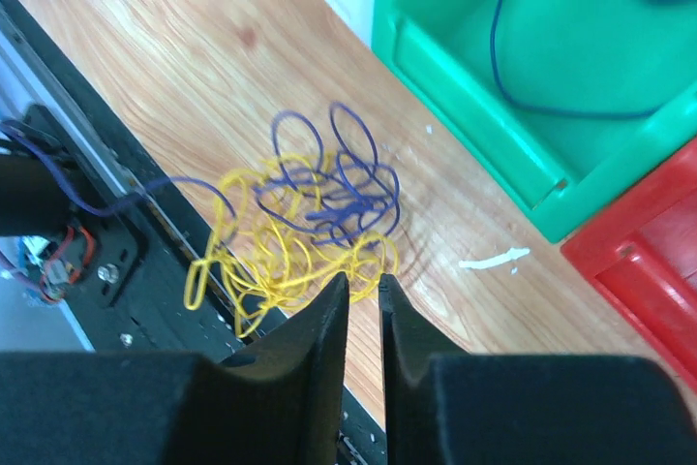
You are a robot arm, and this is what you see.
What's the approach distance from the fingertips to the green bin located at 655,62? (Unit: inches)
3 inches.

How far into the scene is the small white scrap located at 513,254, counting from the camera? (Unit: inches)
8 inches.

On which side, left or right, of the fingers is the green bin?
Right.

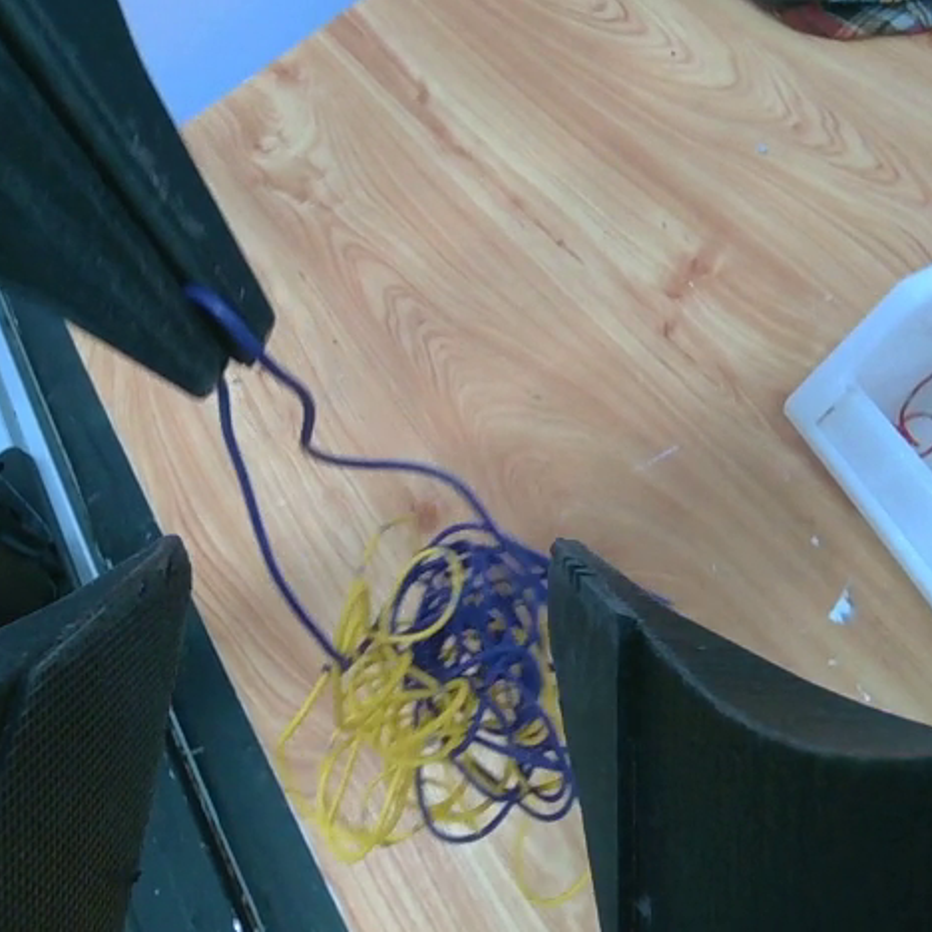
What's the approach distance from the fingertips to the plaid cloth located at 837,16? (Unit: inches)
15 inches.

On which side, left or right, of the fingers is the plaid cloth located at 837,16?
Right.

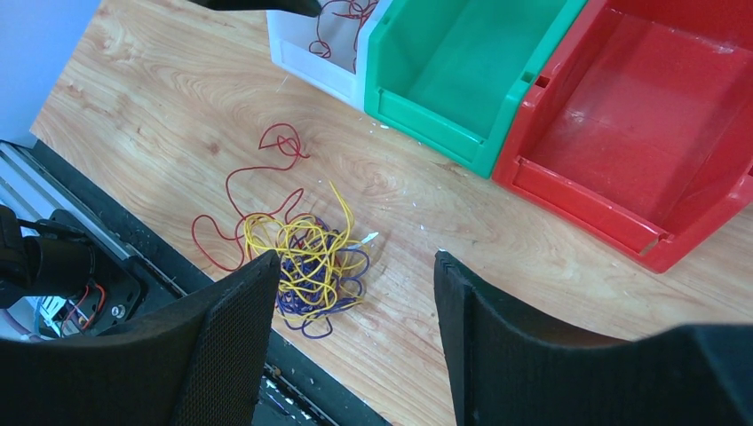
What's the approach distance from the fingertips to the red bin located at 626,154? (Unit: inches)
5 inches.

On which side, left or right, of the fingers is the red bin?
Right.

